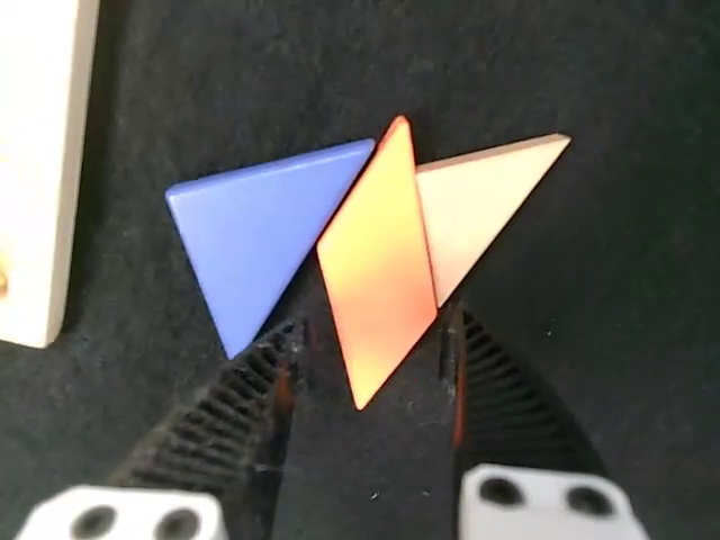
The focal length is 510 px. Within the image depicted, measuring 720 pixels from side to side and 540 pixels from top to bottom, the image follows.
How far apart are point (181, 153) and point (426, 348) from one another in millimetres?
80

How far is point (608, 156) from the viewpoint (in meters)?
0.122

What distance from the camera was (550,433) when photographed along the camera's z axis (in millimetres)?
87

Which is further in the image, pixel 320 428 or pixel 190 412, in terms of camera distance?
pixel 320 428

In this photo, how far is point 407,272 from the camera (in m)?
0.123

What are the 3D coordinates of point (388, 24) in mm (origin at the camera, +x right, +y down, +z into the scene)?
(8, -51, 110)

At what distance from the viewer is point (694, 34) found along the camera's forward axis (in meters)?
0.113

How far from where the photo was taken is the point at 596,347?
0.142 m

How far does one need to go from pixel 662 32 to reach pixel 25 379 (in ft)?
0.591

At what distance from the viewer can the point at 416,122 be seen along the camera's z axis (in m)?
0.118

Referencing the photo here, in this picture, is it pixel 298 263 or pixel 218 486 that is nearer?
pixel 218 486

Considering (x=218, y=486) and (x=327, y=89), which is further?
(x=327, y=89)

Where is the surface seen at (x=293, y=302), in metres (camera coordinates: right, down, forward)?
(-0.016, 0.010, 0.133)

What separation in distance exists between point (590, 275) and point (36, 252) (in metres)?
0.136

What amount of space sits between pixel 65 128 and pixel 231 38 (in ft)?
0.131

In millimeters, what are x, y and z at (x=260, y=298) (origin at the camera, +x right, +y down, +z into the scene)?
(-23, 9, 124)

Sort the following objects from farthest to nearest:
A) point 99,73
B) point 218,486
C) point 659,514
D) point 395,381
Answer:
point 659,514, point 395,381, point 99,73, point 218,486

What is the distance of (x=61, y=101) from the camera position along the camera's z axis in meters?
0.108

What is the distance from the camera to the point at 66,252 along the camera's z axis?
123mm

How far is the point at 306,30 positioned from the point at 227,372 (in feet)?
0.244

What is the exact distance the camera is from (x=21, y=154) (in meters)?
0.112

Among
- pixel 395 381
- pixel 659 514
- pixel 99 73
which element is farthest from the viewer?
pixel 659 514

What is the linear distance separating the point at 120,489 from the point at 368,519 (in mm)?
105
